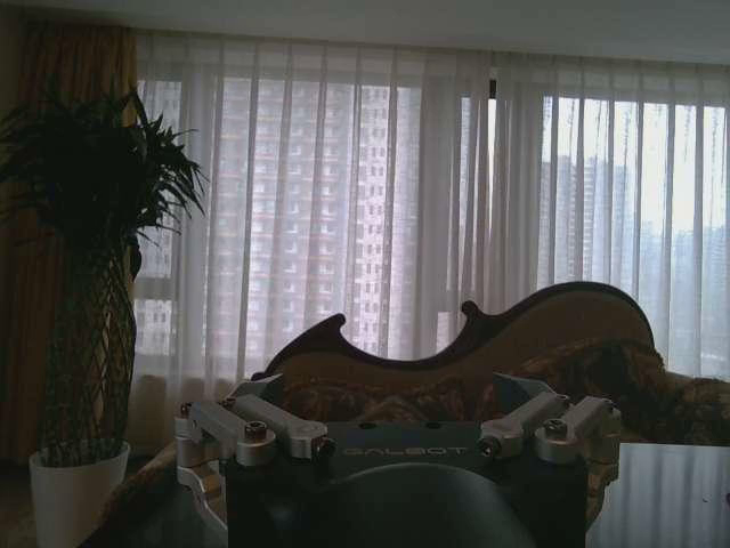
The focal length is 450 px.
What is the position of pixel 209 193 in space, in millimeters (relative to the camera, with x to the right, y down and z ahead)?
(-859, -468, 2453)

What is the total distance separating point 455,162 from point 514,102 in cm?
50.8

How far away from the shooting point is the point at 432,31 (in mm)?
2196

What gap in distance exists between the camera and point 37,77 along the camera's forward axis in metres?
2.262

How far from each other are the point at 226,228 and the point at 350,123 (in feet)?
2.945

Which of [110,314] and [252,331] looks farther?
[252,331]

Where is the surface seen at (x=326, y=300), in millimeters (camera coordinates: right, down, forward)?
(-217, 119, 2465)

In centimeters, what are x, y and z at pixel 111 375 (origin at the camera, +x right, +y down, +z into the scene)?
(-94.3, 35.5, 164.9)

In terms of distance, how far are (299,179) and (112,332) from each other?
122.9 cm

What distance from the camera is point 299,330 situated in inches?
96.00

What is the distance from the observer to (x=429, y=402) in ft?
5.407

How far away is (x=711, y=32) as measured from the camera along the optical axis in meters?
2.065

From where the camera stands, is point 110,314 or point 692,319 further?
point 692,319

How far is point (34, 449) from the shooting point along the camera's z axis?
2193 millimetres

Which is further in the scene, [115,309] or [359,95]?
[359,95]

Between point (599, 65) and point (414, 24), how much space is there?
1.210 meters

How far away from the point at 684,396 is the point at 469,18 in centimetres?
180.2

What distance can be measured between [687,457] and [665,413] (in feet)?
3.813

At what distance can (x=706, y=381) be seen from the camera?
1.591m

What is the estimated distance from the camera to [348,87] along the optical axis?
8.189ft

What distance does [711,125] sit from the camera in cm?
259.5
